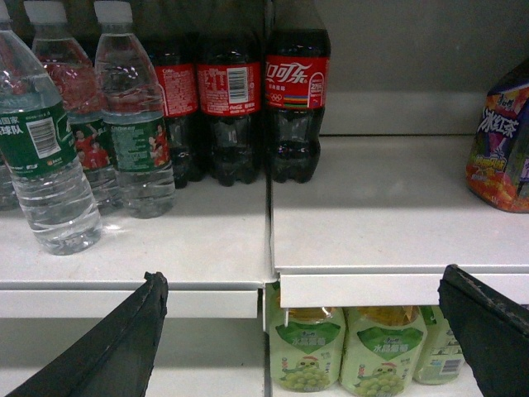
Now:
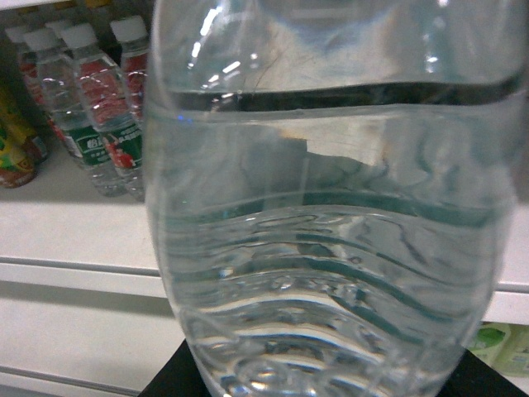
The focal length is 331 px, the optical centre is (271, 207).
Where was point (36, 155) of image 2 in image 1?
out of view
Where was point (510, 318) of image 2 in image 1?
[431, 299]
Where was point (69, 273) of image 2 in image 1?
out of view
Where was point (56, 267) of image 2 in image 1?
out of view
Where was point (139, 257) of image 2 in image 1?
[30, 270]
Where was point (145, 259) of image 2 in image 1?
[39, 272]
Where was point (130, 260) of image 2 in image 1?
[17, 274]
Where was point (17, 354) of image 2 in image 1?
out of view
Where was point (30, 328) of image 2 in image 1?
out of view
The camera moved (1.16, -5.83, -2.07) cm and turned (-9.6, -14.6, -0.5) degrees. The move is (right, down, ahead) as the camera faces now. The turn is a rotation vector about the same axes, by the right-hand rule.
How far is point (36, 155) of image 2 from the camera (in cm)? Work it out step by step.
Same point in image 1: out of view, so can't triangulate
Estimated depth ≈ 59.4 cm
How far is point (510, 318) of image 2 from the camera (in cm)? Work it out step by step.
Same point in image 1: (431, 299)
Lens distortion: small
With the camera's turn undone = (431, 299) rotated by (9.6, 14.6, 0.5) degrees = (543, 254)
Parallax in y = 254 - 318 = -64 px
Pixels from centre = 254 - 207 = 47 px
Depth = (focal length * move down - pixels from centre * move ahead) / parallax = (331 * (-5.83) - 47 * (-2.07)) / (-64) = (-1929.73 - (-97.29)) / (-64) = -1832.44 / (-64) = 28.6 cm
